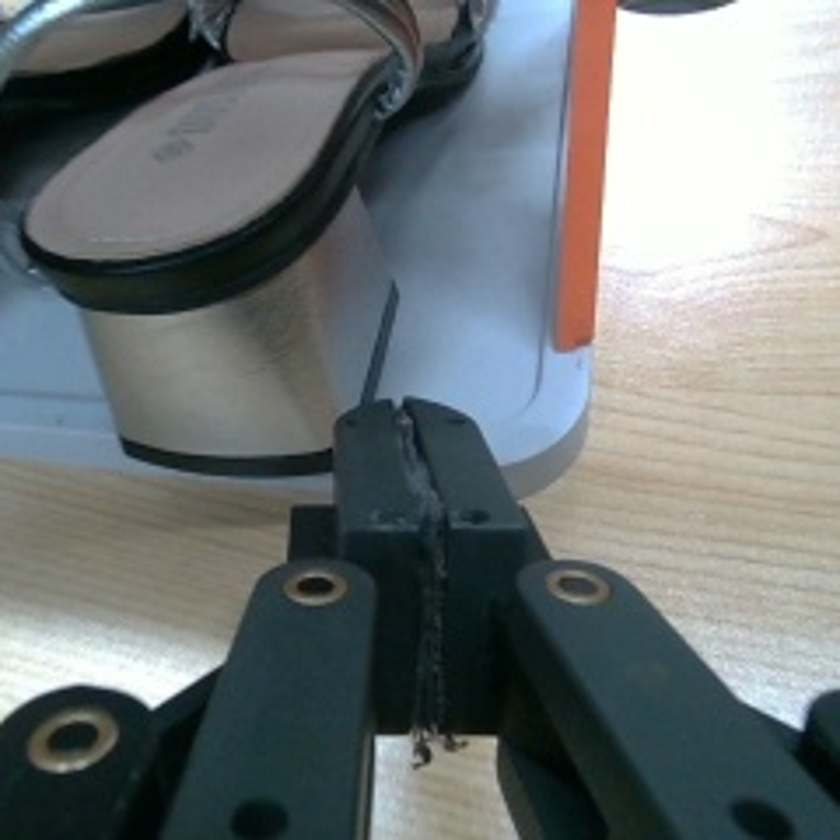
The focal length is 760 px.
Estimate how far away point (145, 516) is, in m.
0.160
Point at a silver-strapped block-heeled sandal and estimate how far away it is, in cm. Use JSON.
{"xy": [194, 232], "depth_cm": 11.4}
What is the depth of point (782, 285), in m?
0.165
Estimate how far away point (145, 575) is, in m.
0.151
